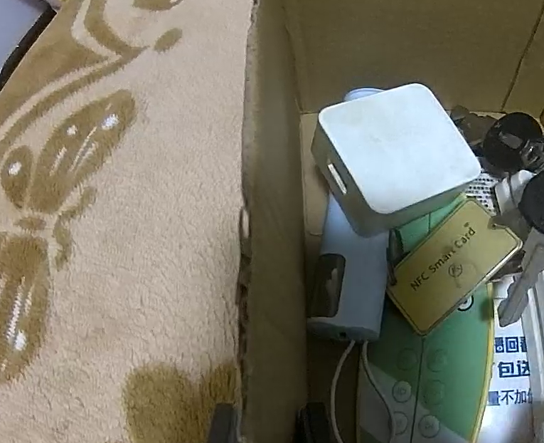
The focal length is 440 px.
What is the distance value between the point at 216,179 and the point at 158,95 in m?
0.085

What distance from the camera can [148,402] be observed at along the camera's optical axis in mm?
181

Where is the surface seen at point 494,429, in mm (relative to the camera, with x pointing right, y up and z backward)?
(82, -72, -132)

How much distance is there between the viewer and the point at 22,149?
286mm

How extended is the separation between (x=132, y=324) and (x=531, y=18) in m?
0.230

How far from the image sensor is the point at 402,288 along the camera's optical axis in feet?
0.502

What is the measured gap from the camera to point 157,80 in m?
0.273

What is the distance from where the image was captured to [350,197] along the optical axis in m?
0.151

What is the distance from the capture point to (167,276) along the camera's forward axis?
0.206m

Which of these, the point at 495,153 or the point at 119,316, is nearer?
the point at 495,153

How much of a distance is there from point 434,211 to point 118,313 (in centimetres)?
15.2

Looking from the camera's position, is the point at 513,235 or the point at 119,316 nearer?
the point at 513,235

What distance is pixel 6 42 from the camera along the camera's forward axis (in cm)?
96.0

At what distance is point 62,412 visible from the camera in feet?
0.617

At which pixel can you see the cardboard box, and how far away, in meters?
(415, 4), 0.155 meters

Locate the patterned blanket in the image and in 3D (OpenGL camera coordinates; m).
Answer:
(102,282), at (-0.088, -0.029, -0.215)

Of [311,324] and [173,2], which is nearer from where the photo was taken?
[311,324]

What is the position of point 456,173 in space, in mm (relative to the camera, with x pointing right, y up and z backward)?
(65, 19, -145)
